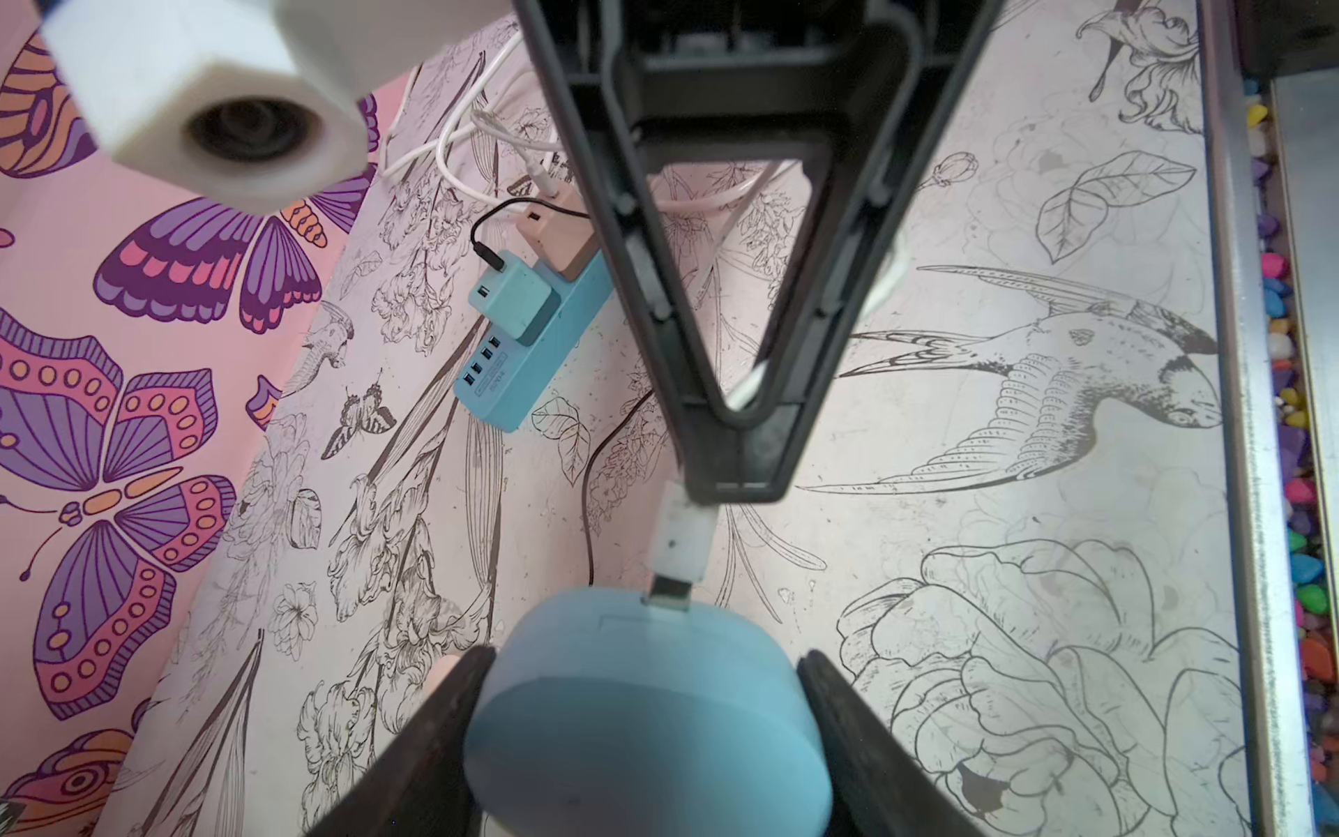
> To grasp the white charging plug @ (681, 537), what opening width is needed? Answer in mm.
10 millimetres
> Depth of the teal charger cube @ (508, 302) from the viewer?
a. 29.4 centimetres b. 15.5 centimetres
a. 29.4 centimetres
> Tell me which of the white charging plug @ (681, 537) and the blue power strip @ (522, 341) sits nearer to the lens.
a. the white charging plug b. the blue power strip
a. the white charging plug
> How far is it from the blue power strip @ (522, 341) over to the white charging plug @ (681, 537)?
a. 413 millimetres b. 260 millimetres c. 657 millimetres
b. 260 millimetres
